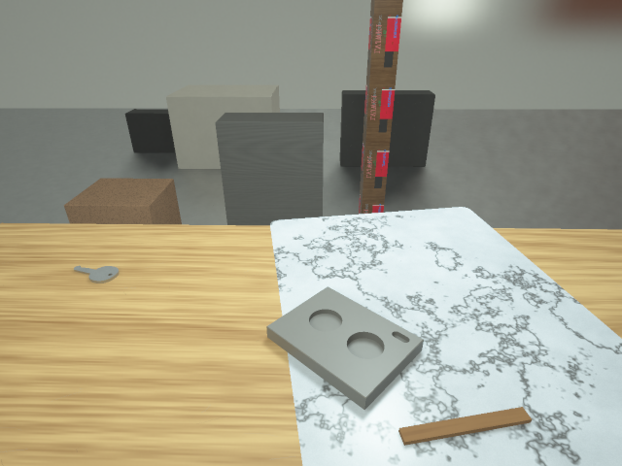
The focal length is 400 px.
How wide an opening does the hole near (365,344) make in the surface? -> 3 centimeters
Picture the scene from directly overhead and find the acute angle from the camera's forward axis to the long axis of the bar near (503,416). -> 80 deg
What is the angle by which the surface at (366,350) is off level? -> 0 deg
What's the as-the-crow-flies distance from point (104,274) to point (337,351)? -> 27 centimeters
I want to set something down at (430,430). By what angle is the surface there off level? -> 0 deg
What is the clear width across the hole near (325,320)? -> 3 centimeters
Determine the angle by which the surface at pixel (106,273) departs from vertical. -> 89 deg
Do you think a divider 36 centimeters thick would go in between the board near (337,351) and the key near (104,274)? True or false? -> False
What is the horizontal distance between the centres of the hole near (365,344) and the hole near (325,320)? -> 4 centimeters
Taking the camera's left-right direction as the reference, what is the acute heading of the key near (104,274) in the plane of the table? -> 19 deg
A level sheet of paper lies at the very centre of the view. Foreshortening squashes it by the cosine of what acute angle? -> 61 deg
